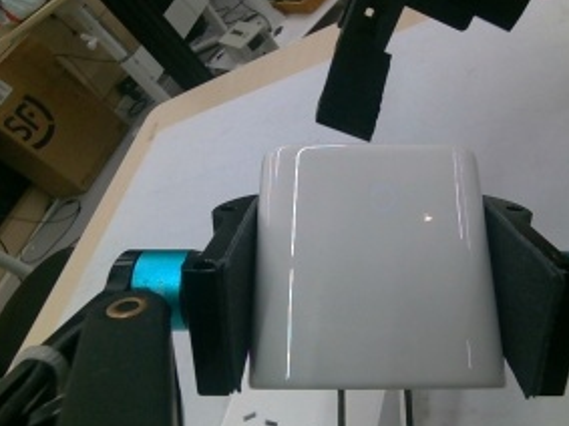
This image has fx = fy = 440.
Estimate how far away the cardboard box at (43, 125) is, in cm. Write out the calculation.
Real span: about 58.1 cm
Opposite edges: (7, 163), (82, 85)
Apparent span = sqrt((82 - 7)^2 + (163 - 85)^2) = 108 px
Distance = focal length * real span / apparent span = 440 * 58.1 / 108 = 236.7 cm
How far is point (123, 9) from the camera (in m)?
1.240
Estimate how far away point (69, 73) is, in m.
2.406
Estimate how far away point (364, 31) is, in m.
0.167
